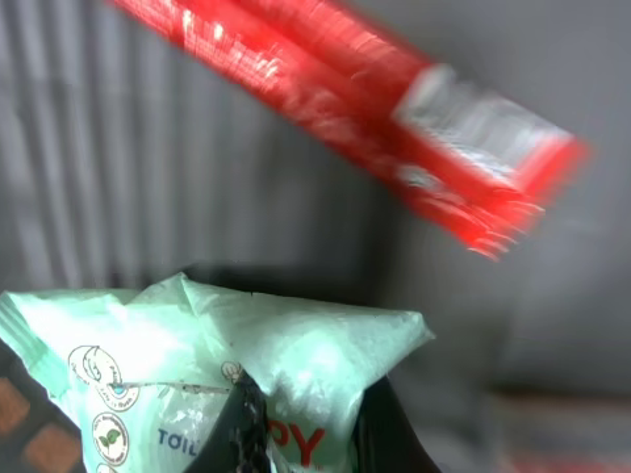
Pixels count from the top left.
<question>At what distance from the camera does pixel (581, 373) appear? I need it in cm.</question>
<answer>12.3 centimeters</answer>
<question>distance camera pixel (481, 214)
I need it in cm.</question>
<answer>10.7 centimeters</answer>
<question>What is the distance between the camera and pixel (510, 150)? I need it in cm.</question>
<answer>9.9 centimeters</answer>
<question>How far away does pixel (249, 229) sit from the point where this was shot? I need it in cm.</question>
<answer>12.9 centimeters</answer>
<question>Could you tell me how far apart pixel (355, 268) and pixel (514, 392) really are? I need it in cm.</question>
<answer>6.4 centimeters</answer>
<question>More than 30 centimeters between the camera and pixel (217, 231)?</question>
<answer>no</answer>
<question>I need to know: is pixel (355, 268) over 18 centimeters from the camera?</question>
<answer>no</answer>
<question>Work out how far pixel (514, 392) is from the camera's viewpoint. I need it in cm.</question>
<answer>13.1 centimeters</answer>
